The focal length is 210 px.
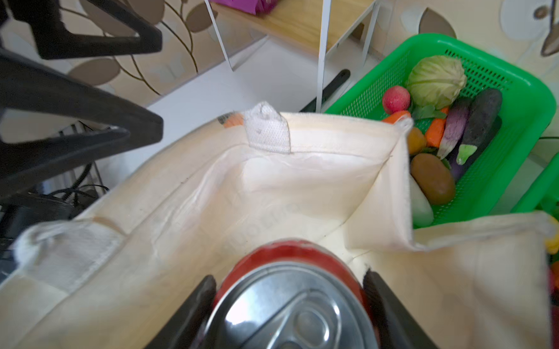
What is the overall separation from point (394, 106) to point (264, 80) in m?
0.321

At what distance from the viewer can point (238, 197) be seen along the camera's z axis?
239 millimetres

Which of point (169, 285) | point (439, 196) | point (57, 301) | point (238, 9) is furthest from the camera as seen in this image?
point (238, 9)

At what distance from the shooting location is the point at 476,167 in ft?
1.139

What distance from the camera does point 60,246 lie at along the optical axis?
134 millimetres

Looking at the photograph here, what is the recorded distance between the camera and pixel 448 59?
372 mm

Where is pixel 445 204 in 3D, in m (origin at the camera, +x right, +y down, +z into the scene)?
(0.269, 0.046, 0.334)

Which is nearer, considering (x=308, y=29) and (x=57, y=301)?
(x=57, y=301)

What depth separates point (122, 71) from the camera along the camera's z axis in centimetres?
54.1

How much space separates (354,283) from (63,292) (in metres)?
0.171

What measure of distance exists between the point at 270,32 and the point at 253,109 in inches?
11.70

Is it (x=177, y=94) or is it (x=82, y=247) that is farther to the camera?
(x=177, y=94)

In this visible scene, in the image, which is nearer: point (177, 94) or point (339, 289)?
point (339, 289)

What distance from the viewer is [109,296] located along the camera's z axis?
160 millimetres

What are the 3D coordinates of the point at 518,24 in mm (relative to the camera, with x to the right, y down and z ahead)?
(394, -233, 321)

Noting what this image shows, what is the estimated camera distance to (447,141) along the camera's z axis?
14.31 inches

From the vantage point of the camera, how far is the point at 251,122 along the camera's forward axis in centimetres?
16.1

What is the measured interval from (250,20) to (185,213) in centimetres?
36.1

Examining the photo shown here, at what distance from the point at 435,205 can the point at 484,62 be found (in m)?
0.275

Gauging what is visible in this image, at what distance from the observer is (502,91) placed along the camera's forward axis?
368mm

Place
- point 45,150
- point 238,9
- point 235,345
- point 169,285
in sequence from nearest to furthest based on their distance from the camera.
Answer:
1. point 235,345
2. point 45,150
3. point 169,285
4. point 238,9

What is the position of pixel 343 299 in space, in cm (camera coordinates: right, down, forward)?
(2.1, 3.8, 6.9)

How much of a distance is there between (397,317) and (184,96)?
61.9 centimetres
